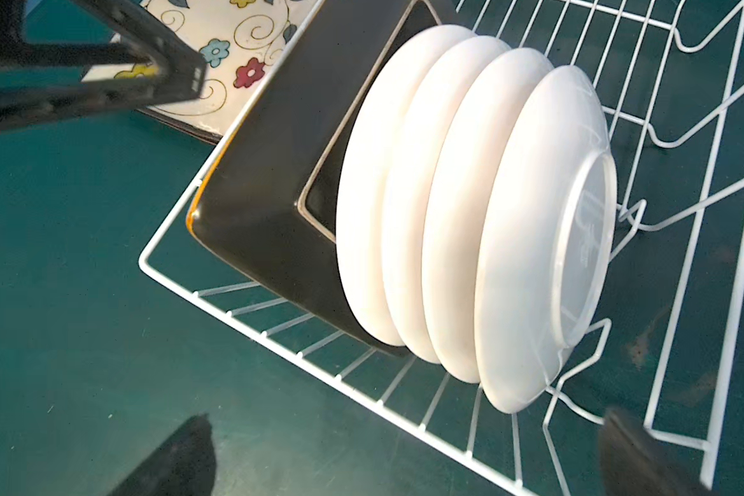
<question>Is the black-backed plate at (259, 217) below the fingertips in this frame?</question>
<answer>no</answer>
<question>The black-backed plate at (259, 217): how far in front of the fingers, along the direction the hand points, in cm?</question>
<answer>10.8</answer>
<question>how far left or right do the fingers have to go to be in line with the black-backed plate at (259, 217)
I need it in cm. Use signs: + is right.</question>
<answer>-6.0</answer>
